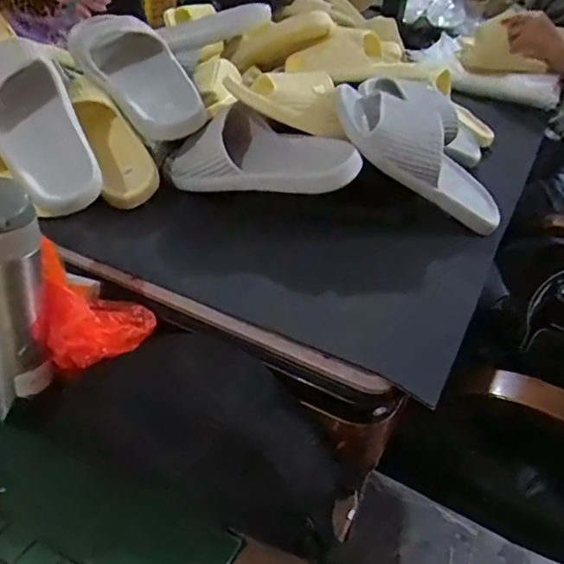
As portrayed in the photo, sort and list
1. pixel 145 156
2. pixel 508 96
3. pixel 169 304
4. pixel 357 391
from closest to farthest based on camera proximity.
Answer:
pixel 357 391 < pixel 169 304 < pixel 145 156 < pixel 508 96

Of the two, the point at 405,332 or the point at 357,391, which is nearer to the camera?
the point at 357,391

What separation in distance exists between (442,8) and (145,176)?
139.3 centimetres

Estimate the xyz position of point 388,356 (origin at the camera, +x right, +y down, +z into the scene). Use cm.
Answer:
(11.6, 8.1, 61.8)

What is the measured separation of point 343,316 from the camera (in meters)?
0.628

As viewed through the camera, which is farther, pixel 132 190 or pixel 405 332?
pixel 132 190

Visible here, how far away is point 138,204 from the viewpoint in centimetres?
71.2

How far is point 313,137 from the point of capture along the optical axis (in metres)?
0.684

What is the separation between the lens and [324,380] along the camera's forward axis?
0.528 m

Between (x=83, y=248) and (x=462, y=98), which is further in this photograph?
(x=462, y=98)

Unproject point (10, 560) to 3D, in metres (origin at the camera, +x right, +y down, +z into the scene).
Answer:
(-0.212, 0.218, 0.445)

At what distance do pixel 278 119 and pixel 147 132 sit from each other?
0.190 metres

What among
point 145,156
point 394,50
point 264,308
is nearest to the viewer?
point 264,308

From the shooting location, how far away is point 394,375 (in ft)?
2.041

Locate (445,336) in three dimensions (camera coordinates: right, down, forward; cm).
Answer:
(16.5, 5.5, 57.6)

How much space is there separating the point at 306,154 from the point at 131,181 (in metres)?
0.222

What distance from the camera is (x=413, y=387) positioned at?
610mm

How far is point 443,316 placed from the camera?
577 millimetres

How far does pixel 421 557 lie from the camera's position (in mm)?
1250

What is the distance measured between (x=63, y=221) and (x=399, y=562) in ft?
3.323

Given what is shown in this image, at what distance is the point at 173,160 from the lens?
0.768 m

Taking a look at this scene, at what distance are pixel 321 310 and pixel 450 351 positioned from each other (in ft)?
0.475

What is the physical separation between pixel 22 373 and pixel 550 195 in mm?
1188
